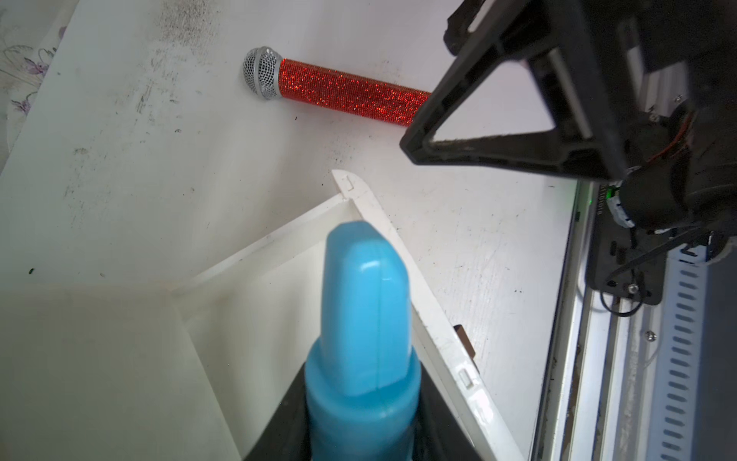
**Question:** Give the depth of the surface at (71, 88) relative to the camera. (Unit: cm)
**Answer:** Around 35.3 cm.

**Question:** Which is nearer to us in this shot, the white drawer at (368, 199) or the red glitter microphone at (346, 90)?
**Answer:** Should be the white drawer.

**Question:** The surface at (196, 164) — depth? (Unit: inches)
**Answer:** I'd say 12.9 in.

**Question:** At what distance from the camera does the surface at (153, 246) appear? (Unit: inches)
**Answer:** Close to 12.4 in.

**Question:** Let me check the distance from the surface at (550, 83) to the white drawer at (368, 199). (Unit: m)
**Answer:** Just about 0.106 m.

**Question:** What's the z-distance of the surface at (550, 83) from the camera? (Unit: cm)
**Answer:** Roughly 7.9 cm.

